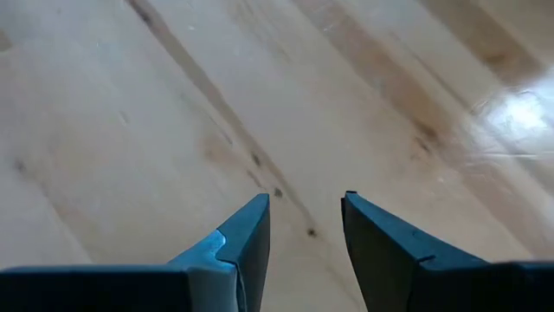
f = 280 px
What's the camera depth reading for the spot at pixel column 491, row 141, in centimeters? Approximately 18.3 centimeters.
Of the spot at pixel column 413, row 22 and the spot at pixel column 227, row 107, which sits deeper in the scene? The spot at pixel column 413, row 22.
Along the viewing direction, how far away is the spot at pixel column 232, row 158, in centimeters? Approximately 15.1 centimeters.
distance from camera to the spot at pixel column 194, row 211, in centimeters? Approximately 14.0 centimeters.
